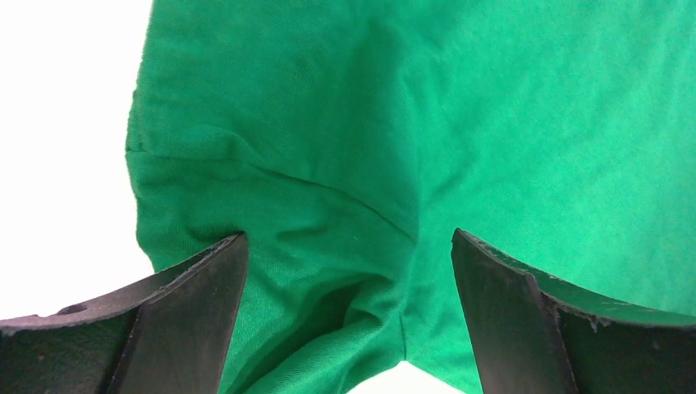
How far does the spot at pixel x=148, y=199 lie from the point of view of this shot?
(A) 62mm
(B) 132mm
B

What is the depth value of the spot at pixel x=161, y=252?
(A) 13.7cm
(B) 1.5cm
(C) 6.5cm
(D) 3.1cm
A

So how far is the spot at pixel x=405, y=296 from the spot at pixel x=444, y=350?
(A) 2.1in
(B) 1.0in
A

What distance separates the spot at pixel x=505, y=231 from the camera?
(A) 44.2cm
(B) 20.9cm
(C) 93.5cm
B

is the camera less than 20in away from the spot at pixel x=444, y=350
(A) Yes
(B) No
A

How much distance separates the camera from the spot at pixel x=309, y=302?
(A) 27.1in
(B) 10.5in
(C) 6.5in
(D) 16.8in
C

